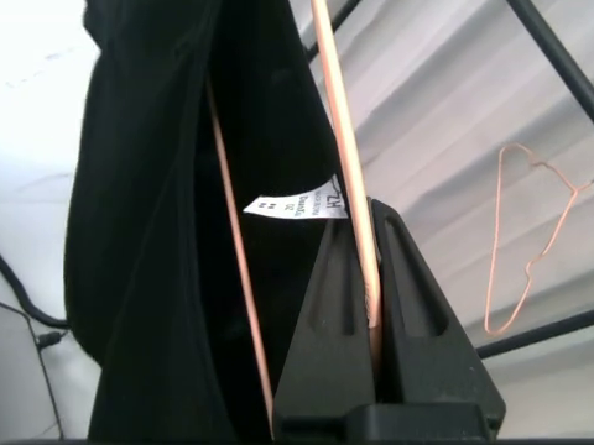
the surface at column 436, row 32 depth value ... 1.31 m
direct distance the surface at column 569, row 210–the surface at column 443, row 182 ... 0.42 m
d(the surface at column 378, row 139, the surface at column 43, row 29) ... 1.24 m
sensor-to-surface at column 520, row 210 distance ... 1.19 m
the surface at column 501, row 47 distance from viewpoint ... 1.18 m
camera depth of the surface at column 569, row 210 ... 1.06 m
depth to the surface at column 43, row 29 ... 1.41 m
